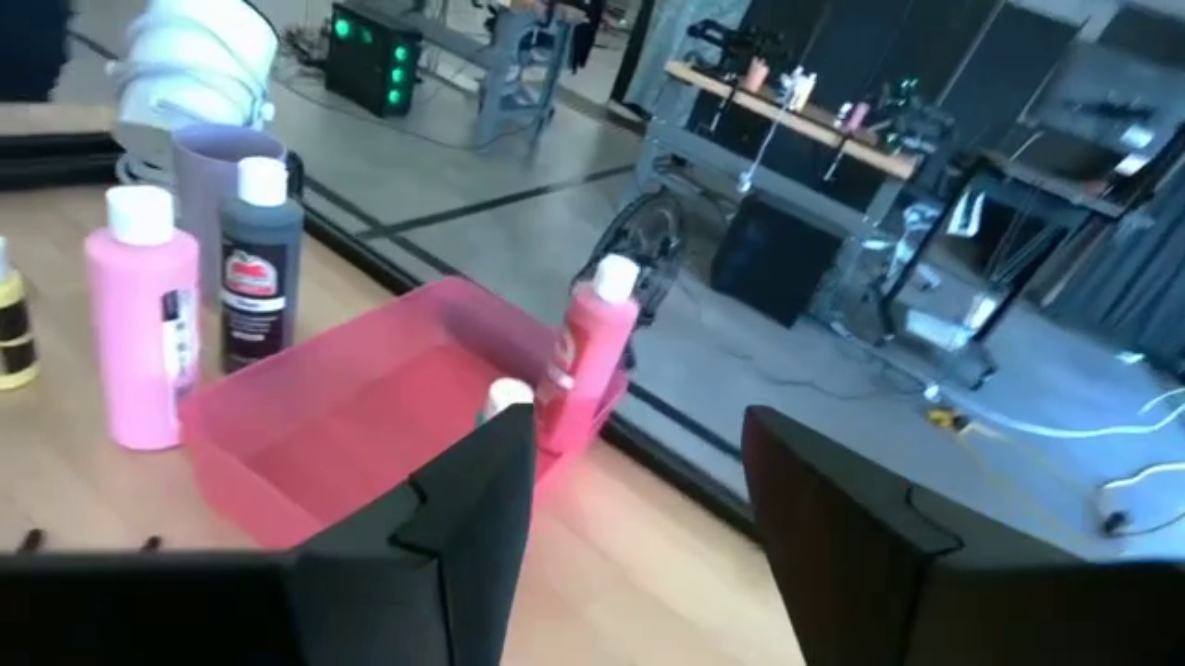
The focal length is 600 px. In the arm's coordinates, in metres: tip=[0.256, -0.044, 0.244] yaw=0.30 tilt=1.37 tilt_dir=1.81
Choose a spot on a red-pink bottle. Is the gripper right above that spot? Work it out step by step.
Red-pink bottle: pixel (602, 311)
Going straight down, the gripper lands: below the picture
Error right in the picture: about 0.037 m
Error up in the picture: about 0.274 m
Picture right, in the arm's axes = (cos(yaw), sin(yaw)) = (cos(0.30), sin(0.30)) = (0.955, 0.296)
Picture up, in the arm's axes = (-sin(yaw), cos(yaw)) = (-0.296, 0.955)
Move = error right * picture right + error up * picture up = 0.037 * (0.955, 0.296) + 0.274 * (-0.296, 0.955) = (-0.046, 0.273) m
Goal = tip + move = (0.256, -0.044) + (-0.046, 0.273) = (0.210, 0.229) m
Length of the move = sqrt((-0.046)^2 + 0.273^2) = 0.277 m
Lined up (within 0.02 m)? 0.277 >= 0.02, so no
